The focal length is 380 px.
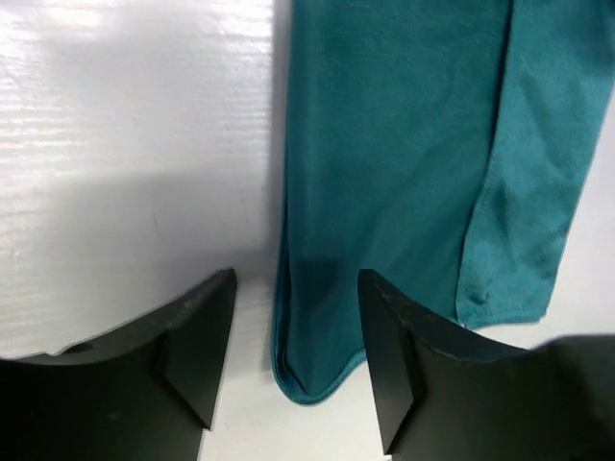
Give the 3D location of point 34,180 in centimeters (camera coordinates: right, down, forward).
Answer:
(-8.4, -1.7, 11.3)

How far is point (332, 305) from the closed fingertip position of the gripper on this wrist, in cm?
2.9

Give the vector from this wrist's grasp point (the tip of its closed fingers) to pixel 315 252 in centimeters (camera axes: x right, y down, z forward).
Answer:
(0.8, -0.9, 0.7)

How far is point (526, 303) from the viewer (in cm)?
24.1

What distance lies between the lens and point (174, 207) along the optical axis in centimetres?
13.3

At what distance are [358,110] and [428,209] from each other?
62mm

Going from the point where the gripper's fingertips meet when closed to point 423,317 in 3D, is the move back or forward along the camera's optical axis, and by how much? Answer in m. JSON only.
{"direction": "back", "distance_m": 0.051}

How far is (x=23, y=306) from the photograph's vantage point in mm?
125

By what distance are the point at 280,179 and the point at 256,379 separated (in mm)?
98

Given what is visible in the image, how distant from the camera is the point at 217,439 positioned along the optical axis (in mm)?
182

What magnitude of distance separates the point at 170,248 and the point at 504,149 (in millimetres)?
163

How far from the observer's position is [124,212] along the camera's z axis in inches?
5.01

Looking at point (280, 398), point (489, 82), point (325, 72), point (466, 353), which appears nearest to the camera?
point (466, 353)

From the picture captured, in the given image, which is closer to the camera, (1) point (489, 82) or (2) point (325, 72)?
(2) point (325, 72)

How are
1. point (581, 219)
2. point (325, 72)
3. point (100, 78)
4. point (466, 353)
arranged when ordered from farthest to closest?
point (581, 219) → point (325, 72) → point (100, 78) → point (466, 353)

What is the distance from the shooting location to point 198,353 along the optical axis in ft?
0.399

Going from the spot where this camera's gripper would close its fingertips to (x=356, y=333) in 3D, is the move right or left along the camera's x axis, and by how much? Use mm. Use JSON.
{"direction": "right", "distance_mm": 29}

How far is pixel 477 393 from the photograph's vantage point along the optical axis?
0.067m

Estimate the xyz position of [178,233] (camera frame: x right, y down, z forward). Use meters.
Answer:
(-0.048, -0.001, 0.138)

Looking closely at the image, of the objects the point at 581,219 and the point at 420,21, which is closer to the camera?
the point at 420,21

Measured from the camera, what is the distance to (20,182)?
0.112 m

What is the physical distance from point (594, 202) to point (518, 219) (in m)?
0.075

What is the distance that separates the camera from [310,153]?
14.3 cm

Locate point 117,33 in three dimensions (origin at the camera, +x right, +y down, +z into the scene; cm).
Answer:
(-5.6, -5.9, 10.8)

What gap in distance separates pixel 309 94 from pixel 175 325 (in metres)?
0.090

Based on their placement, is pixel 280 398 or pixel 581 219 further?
pixel 581 219

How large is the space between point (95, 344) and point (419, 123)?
14.3 centimetres
